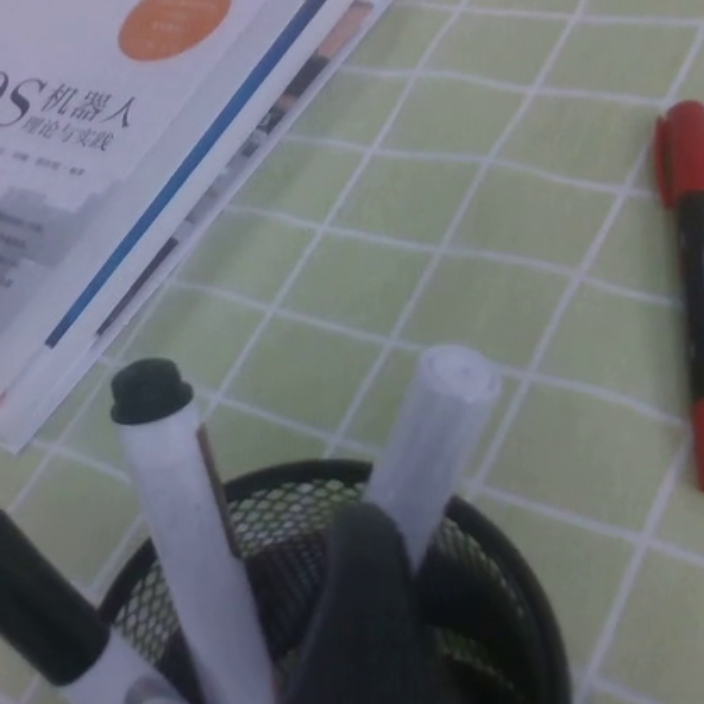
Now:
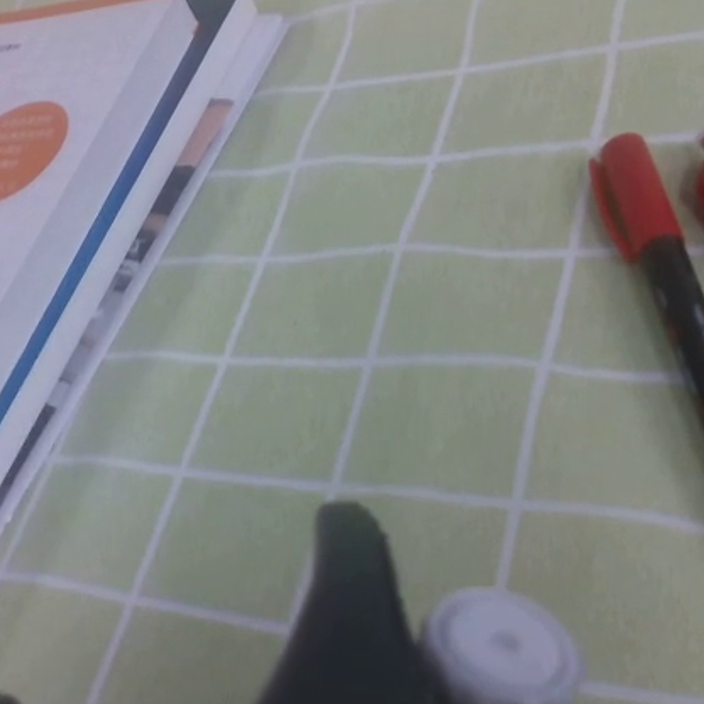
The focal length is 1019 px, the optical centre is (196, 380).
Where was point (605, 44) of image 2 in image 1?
[700, 18]
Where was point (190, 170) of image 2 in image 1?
[324, 61]
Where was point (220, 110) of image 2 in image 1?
[361, 12]
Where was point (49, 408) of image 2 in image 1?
[173, 241]
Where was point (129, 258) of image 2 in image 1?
[259, 128]
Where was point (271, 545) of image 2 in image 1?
[333, 376]
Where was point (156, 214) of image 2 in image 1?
[288, 94]
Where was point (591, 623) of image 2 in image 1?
[561, 467]
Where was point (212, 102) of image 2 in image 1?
[355, 3]
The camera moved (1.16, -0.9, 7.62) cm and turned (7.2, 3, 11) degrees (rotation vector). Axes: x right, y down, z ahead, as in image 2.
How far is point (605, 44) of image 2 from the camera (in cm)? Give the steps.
Same point in image 1: (700, 18)
Lens distortion: small
Corrected for the turn = (700, 18) rotated by (-7.2, -3, -11) degrees = (556, 84)
Shift in x = 556 - 605 = -49 px
Pixels from centre = 556 - 196 = 360 px
Depth = (focal length * move right - pixels from centre * move ahead) / shift = (1019 * 1.16 - 360 * 7.62) / (-49) = (1182.04 - 2743.2) / (-49) = -1561.16 / (-49) = 31.9 cm
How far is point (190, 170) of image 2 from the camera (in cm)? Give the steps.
Same point in image 1: (324, 61)
Lens distortion: small
Corrected for the turn = (324, 61) rotated by (-7.2, -3, -11) degrees = (218, 184)
Shift in x = 218 - 190 = 28 px
Pixels from centre = 218 - 196 = 22 px
Depth = (focal length * move right - pixels from centre * move ahead) / shift = (1019 * 1.16 - 22 * 7.62) / 28 = (1182.04 - 167.64) / 28 = 1014.4 / 28 = 36.2 cm
